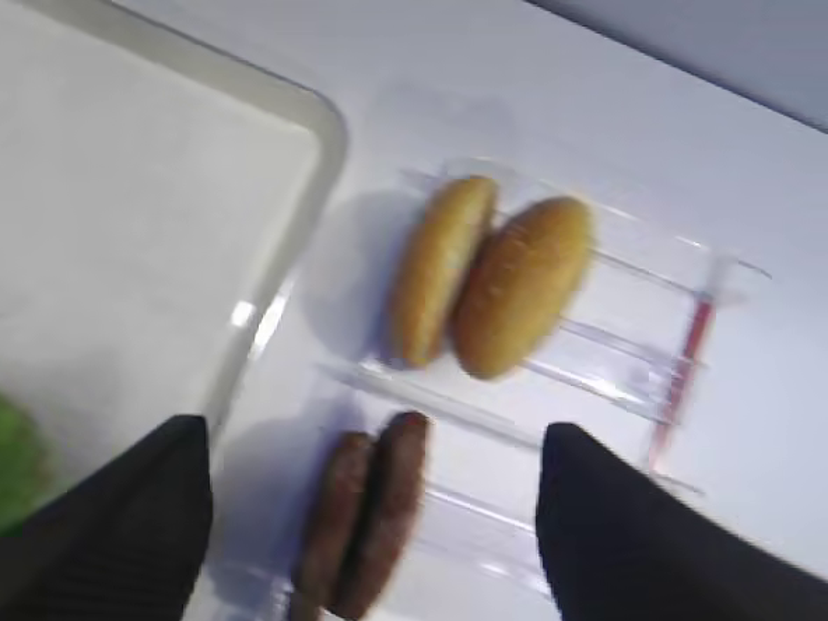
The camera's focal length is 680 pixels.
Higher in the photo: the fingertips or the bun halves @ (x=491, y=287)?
the bun halves @ (x=491, y=287)
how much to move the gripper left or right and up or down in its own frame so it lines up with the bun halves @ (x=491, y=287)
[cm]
4.9 cm right, then 3.1 cm down
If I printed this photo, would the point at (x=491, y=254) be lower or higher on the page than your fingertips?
higher
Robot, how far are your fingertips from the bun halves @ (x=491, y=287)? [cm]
~18.9 cm
